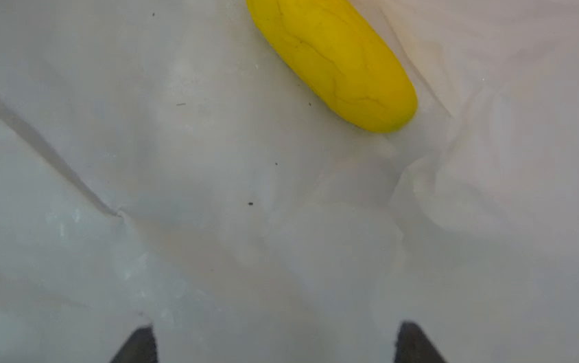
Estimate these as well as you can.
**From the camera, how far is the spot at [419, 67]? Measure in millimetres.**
303

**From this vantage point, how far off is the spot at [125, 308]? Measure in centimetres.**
21.3

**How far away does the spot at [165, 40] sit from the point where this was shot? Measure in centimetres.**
25.2

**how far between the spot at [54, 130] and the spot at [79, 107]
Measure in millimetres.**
16

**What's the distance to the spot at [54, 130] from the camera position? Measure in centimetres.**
22.2

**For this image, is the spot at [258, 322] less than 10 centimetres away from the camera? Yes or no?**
No

